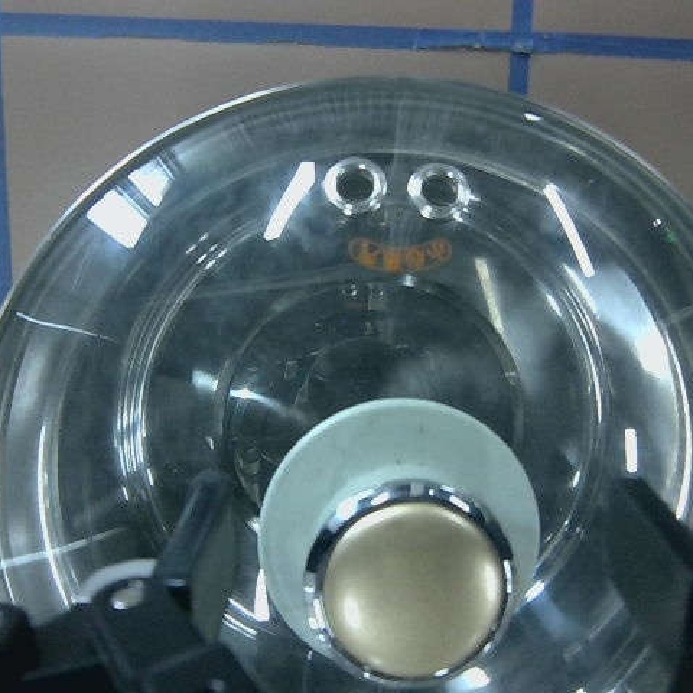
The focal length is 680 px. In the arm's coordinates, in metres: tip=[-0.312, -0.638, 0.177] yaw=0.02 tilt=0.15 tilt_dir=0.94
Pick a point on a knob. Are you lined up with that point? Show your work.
Knob: pixel (419, 581)
Going straight down, the gripper lands at: (420, 508)
Error right in the image ≈ -0.003 m
Error up in the image ≈ -0.007 m
Image right, in the arm's axes = (cos(yaw), sin(yaw)) = (cos(0.02), sin(0.02)) = (1.000, 0.020)
Image up, in the arm's axes = (-sin(yaw), cos(yaw)) = (-0.020, 1.000)
Move = error right × image right + error up × image up = -0.003 × (1.000, 0.020) + (-0.007) × (-0.020, 1.000) = (-0.003, -0.007) m
Goal = tip + move = (-0.312, -0.638) + (-0.003, -0.007) = (-0.315, -0.645) m
Distance to move = √((-0.003)² + (-0.007)²) = 0.008 m
Lined up (within 0.02 m)? 0.008 < 0.02, so yes
